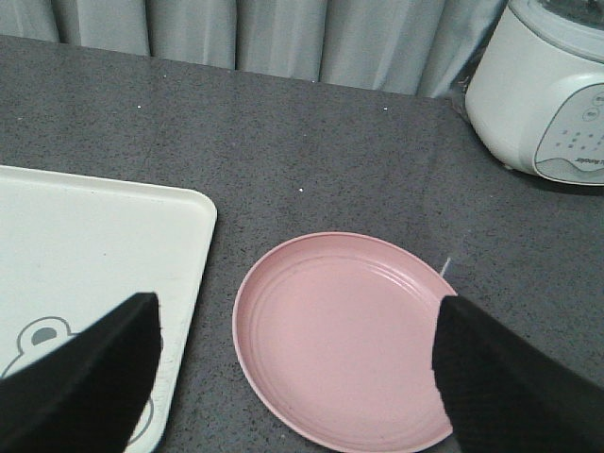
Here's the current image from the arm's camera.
Check whether the pink plate lies right of the TCP. Yes or no?
=> yes
What's the approach-axis offset to the pink plate from the fingertips in cm? Round it. Say it as you would aloud.
=> twenty-four centimetres
